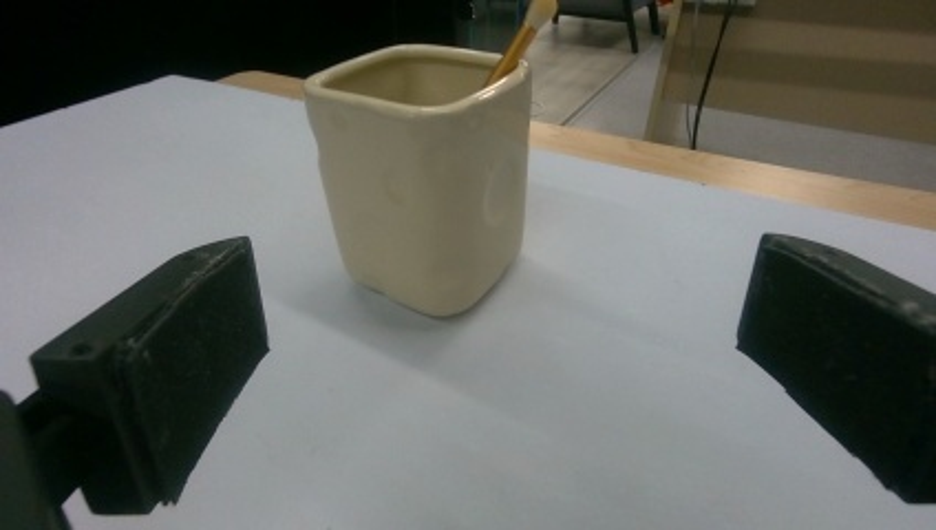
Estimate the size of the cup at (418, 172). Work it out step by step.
True size ~ 13.3 cm
Endpoints: (418, 45), (418, 310)
Apparent size = 310 - 45 = 265 px
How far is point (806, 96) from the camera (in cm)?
127.0
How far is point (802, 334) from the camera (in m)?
0.070
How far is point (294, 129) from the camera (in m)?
0.441
